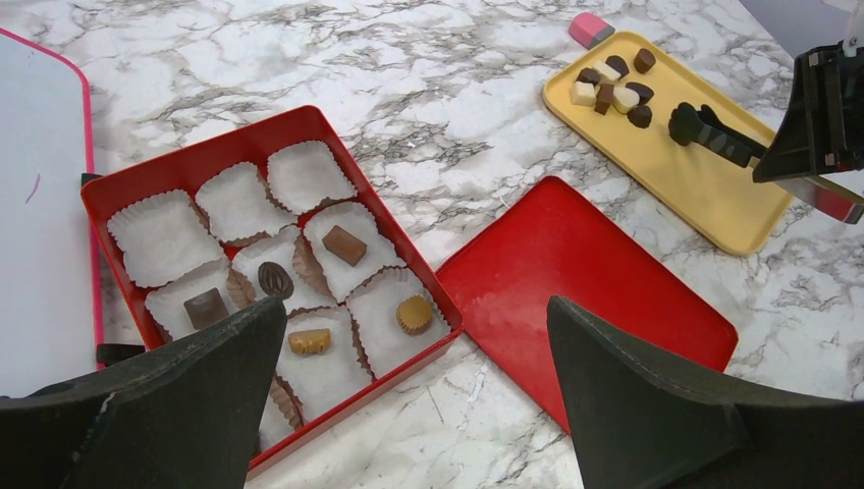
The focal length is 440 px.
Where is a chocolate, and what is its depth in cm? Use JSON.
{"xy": [611, 84], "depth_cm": 54.3}
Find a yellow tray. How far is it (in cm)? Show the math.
Position in the image: (704, 187)
Endpoints: (582, 58), (780, 216)
Apparent span = sqrt((780 - 582)^2 + (216 - 58)^2) = 253 px
True span ≈ 31.0 cm
Distance from the camera = focal length * true span / apparent span = 440 * 31.0 / 253 = 53.9 cm
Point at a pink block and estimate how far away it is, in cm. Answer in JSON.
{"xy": [591, 26], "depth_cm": 59.5}
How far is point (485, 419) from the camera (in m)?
0.361
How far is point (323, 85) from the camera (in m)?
0.495
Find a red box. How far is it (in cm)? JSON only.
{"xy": [195, 155], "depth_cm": 37.0}
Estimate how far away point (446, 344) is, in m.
0.341
